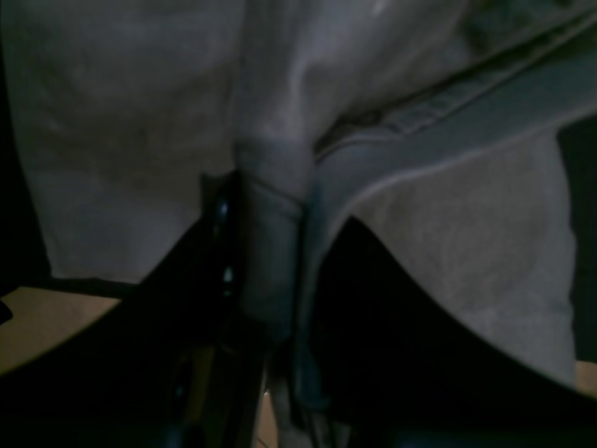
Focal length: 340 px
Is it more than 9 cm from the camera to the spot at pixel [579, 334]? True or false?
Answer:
True.
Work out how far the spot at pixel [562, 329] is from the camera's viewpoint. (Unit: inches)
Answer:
7.5 in.
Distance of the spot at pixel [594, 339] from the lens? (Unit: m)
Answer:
0.200 m.
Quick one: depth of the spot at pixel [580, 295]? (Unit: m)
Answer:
0.189 m.
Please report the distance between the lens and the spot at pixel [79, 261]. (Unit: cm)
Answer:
16.7 cm.
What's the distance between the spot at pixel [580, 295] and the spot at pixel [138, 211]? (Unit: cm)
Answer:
23.3 cm.
